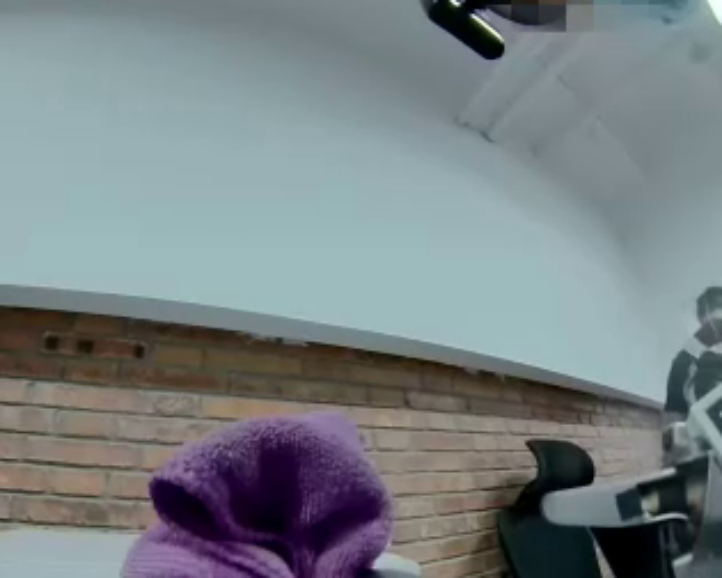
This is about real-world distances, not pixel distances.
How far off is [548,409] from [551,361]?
24.8 cm

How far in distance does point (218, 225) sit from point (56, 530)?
727 mm

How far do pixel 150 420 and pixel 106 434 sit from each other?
9.5cm

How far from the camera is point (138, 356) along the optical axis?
25.15 inches

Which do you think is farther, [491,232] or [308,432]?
[491,232]

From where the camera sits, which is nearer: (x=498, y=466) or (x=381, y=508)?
(x=381, y=508)

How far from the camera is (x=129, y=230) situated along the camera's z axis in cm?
64.6

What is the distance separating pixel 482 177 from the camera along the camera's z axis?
5.290 ft

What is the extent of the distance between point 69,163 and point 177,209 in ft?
0.990

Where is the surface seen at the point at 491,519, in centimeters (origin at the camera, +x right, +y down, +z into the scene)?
(42.5, 65.2, 87.2)

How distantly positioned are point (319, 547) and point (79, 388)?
727 millimetres

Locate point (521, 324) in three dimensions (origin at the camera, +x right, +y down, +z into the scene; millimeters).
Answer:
(546, 99, 1173)

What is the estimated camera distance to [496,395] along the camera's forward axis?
44.89 inches

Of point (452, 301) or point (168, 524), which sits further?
point (452, 301)

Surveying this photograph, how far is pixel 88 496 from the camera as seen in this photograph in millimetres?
435

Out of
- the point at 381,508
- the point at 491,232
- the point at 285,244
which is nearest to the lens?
the point at 381,508

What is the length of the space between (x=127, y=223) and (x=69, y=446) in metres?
0.480

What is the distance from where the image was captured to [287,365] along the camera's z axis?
80.6 centimetres

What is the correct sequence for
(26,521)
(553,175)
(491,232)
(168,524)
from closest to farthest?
1. (168,524)
2. (26,521)
3. (491,232)
4. (553,175)

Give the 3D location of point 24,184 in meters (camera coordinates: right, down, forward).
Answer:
(-0.718, -0.299, 0.582)

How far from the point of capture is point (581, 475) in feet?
2.968

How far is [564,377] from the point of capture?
3.992 feet

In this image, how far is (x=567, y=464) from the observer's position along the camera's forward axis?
0.888 metres
